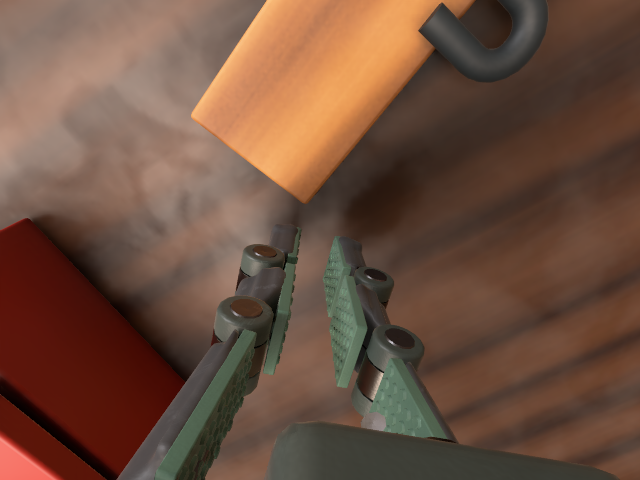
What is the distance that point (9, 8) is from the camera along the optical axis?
0.541ft

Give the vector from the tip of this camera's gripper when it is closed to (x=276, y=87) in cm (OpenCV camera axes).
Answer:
(-1.4, -7.4, -1.6)

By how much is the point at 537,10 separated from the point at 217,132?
12.6 cm

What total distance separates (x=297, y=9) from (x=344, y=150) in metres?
0.054

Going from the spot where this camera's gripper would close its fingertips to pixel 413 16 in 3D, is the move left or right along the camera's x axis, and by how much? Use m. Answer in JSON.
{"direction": "right", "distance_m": 0.038}

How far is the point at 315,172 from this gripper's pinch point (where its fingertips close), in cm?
4.3

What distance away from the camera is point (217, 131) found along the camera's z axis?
0.161m

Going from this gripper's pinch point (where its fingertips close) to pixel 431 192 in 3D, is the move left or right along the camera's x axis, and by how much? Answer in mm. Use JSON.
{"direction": "right", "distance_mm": 59}

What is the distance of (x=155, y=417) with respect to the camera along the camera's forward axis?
0.668 ft

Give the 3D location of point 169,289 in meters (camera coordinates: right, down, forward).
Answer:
(-0.082, 0.027, 0.216)

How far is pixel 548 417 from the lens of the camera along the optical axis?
260mm

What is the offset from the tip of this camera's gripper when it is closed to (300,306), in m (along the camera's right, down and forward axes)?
(-0.008, 0.023, 0.051)

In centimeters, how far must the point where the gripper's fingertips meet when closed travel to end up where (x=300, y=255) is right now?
4.1

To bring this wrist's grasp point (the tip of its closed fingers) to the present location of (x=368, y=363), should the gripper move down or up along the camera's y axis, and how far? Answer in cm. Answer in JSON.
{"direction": "down", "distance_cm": 2.2}

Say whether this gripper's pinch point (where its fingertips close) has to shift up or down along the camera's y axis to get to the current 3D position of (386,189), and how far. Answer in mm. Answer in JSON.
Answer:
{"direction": "up", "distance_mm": 40}

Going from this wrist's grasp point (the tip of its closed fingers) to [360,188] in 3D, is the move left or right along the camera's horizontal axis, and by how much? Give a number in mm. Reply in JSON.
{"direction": "right", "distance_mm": 23}

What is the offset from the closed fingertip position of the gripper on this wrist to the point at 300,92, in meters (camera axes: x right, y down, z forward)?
(-0.005, -0.072, -0.015)

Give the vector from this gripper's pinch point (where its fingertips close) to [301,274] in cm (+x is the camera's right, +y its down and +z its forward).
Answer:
(-0.7, 0.4, 4.4)

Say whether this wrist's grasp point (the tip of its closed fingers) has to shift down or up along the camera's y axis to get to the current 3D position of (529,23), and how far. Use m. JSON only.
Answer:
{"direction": "up", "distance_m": 0.093}

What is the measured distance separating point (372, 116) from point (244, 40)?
0.057 m
